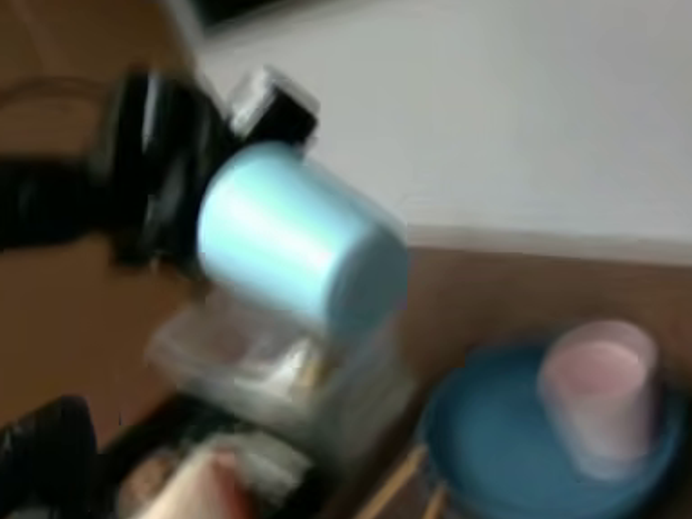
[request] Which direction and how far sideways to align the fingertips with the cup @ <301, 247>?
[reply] 4.7 centimeters left
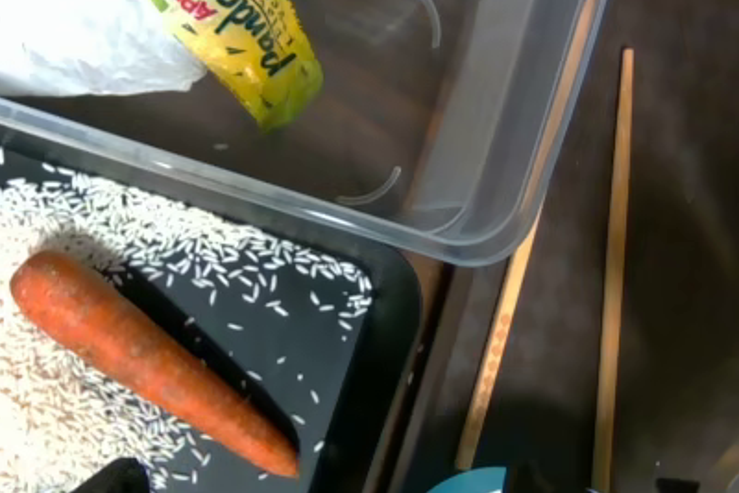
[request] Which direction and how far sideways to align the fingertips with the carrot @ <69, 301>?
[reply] 9.2 centimeters left
